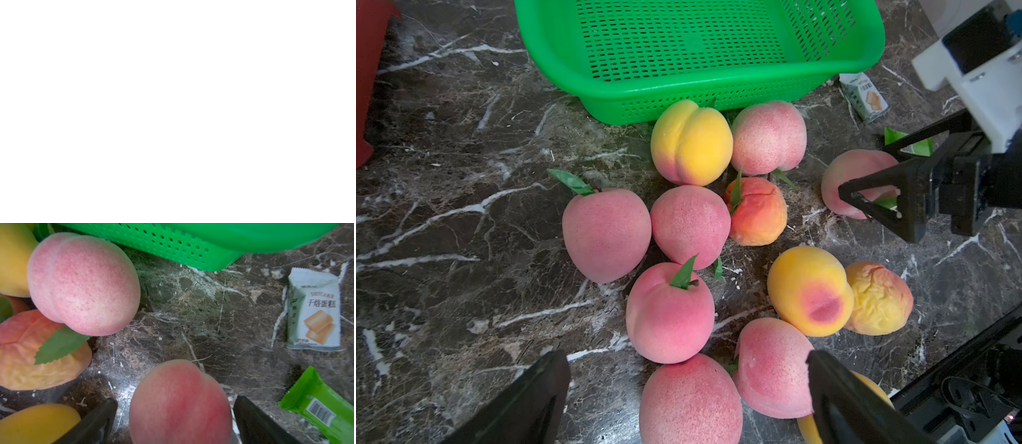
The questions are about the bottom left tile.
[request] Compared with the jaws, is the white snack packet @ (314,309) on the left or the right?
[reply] right
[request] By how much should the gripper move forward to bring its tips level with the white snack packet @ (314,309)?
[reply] 6.6 centimeters
